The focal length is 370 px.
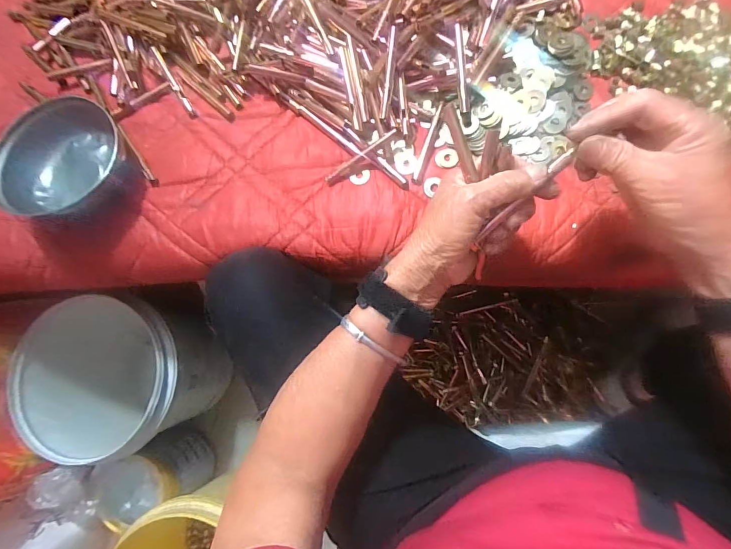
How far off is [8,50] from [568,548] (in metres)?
0.844

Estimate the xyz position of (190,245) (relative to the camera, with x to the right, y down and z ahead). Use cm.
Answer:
(-19.1, -3.1, 40.4)

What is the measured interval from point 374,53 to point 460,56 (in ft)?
0.295

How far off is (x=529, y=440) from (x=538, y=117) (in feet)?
1.232

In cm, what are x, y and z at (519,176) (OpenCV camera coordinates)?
(11.0, -7.0, 26.2)

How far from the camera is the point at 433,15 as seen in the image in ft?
1.271

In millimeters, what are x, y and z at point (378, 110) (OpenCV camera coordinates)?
(14, -170, 380)

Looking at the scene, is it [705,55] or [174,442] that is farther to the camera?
[174,442]

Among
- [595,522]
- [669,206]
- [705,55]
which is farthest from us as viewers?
[705,55]

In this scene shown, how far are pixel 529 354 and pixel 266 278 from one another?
484mm

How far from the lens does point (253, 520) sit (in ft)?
0.831

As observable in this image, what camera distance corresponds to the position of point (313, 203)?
1.293 ft

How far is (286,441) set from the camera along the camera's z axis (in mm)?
278

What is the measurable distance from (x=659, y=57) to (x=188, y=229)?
514 millimetres

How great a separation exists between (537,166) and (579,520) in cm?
26.3

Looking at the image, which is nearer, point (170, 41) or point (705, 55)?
point (705, 55)

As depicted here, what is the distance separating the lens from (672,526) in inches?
10.67

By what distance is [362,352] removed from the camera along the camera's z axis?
287mm

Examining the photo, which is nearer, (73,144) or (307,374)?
(307,374)

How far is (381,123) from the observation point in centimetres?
38.2

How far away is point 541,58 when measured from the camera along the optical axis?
371 mm

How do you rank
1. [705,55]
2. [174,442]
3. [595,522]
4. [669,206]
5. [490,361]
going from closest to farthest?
[669,206] < [595,522] < [705,55] < [490,361] < [174,442]

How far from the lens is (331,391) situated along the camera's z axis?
0.285 meters
